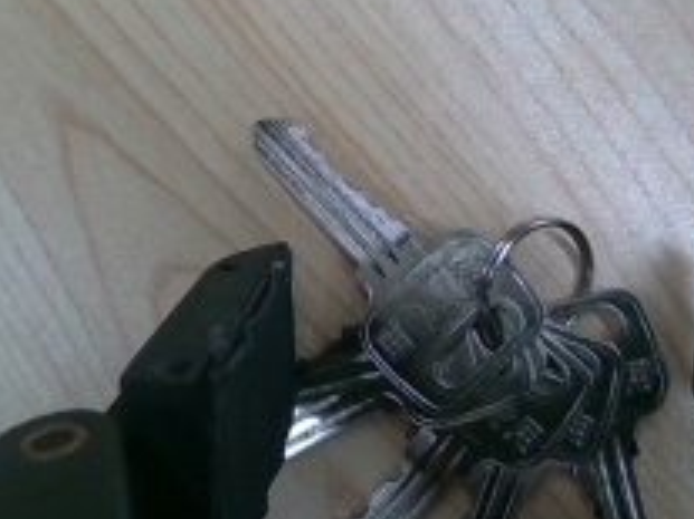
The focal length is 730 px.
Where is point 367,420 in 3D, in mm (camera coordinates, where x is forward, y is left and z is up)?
(112, -3, -25)

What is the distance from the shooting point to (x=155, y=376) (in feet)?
0.217

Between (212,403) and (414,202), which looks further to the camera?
(414,202)

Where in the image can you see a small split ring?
(544, 252)

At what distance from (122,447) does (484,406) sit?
0.054 metres

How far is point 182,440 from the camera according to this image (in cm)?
6.6

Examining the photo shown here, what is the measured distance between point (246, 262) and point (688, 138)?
0.223 ft

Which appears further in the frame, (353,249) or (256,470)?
(353,249)

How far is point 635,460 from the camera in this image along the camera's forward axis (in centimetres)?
10.6

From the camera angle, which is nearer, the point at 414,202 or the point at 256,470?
the point at 256,470

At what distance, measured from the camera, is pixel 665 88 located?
0.105 metres

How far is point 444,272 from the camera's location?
0.350 ft

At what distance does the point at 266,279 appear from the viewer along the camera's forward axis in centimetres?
8.4

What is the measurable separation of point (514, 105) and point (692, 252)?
0.115ft

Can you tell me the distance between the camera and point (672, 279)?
0.105 metres

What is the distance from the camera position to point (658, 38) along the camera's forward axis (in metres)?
0.105

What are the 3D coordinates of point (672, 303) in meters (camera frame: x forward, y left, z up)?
(0.105, -0.049, -0.007)

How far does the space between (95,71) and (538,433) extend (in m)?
0.086
